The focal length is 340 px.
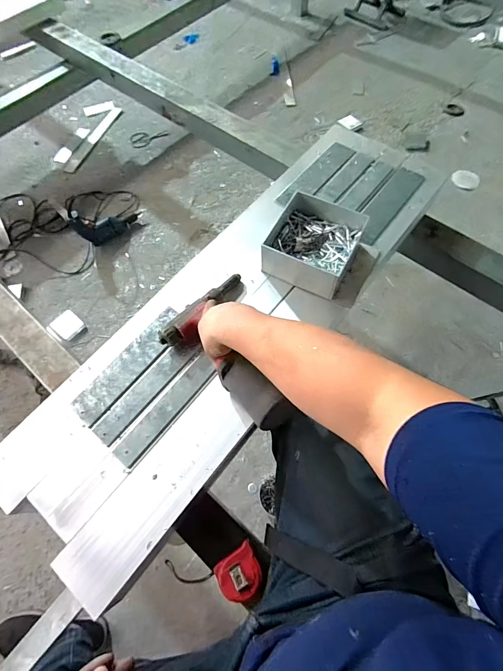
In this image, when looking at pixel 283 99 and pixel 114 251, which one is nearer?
pixel 114 251

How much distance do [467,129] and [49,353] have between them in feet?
6.656

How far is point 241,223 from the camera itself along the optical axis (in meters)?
0.729

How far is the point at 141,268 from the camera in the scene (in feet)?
4.495

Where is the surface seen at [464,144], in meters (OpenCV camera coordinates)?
(1.009, -0.900, 1.611)

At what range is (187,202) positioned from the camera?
1520mm

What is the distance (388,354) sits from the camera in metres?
1.205

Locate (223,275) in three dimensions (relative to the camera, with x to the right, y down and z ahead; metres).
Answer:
(-0.056, -0.121, 0.684)

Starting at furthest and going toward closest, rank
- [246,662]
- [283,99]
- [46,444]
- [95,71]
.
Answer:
1. [283,99]
2. [95,71]
3. [46,444]
4. [246,662]

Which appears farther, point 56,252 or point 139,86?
point 56,252

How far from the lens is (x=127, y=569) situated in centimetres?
47.6

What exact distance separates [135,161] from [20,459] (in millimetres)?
1506

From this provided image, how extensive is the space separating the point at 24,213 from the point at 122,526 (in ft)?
5.085

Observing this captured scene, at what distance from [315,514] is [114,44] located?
184.2cm

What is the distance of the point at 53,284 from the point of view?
1363 mm

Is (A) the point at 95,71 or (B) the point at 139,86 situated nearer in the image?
(B) the point at 139,86

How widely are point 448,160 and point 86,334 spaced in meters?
1.760

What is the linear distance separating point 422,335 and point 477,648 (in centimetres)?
113.8

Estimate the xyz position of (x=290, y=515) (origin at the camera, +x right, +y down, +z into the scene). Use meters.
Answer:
(0.060, 0.278, 0.527)

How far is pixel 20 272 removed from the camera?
1.390 meters

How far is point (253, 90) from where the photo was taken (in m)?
1.928

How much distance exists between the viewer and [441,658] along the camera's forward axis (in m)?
0.204

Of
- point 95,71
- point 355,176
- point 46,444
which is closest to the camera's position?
point 46,444
